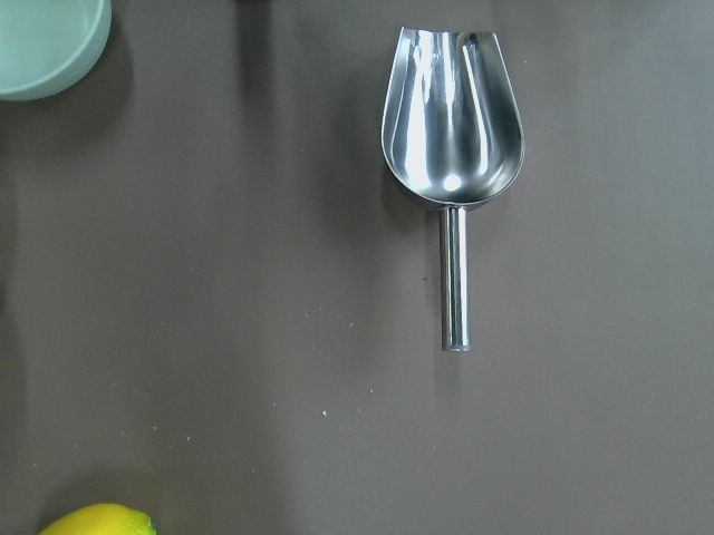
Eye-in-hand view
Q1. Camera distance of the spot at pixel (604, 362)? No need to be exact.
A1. It's 383 mm away.

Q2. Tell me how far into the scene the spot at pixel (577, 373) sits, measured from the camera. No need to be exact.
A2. Roughly 381 mm.

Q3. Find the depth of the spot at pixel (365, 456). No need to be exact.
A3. 369 mm.

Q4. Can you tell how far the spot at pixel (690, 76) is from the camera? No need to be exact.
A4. Approximately 401 mm.

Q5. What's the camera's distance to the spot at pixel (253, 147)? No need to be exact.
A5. Roughly 379 mm.

